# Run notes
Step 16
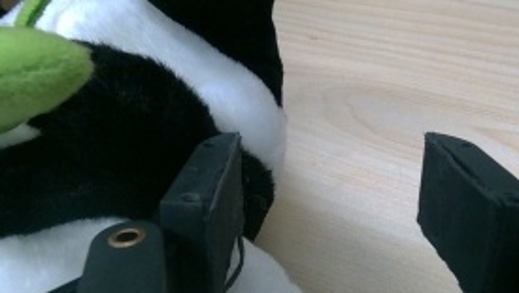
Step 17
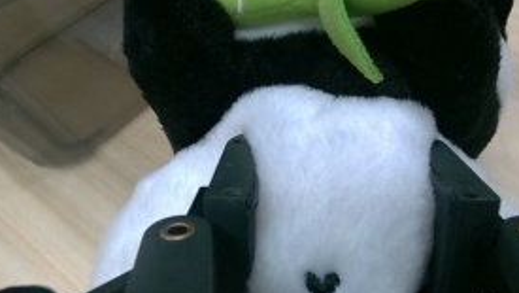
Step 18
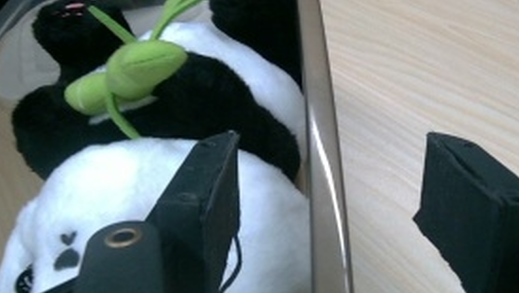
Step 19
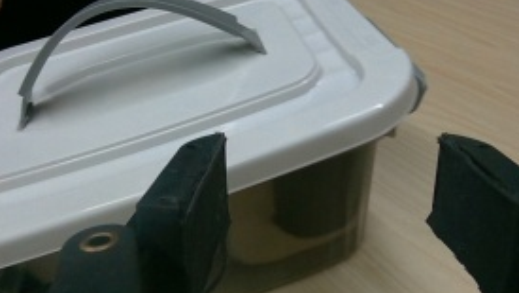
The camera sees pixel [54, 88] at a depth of 9.4 inches.
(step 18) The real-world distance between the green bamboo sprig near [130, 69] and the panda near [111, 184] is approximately 1.5 inches.
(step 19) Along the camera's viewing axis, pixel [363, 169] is 7.9 inches out.
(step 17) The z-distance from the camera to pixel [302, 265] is 3.1 inches.
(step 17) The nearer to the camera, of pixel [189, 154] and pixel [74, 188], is pixel [189, 154].
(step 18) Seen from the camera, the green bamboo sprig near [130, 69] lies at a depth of 5.6 inches.
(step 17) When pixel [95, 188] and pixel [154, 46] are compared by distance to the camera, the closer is pixel [154, 46].
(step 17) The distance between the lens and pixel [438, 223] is 2.9 inches.
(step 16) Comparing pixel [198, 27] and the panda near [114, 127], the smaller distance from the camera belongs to the panda near [114, 127].
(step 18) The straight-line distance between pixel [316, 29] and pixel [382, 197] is 5.3 inches.
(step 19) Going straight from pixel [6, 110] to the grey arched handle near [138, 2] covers 3.7 inches.
